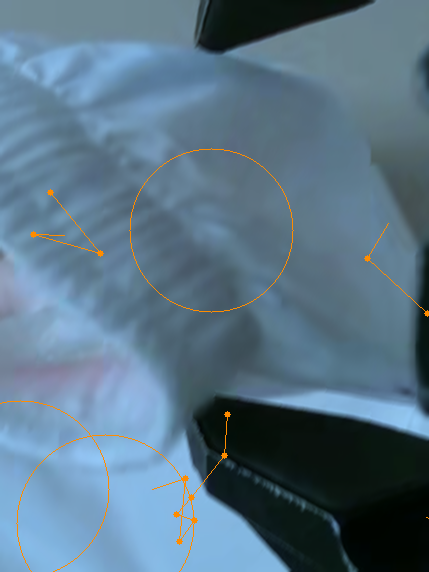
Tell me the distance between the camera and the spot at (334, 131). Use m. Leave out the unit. 0.103
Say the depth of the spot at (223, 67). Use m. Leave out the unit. 0.089
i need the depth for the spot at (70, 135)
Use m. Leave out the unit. 0.071
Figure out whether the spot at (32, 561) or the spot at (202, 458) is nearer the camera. spot at (202, 458)
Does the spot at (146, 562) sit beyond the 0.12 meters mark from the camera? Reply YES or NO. YES
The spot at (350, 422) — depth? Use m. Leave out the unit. 0.079
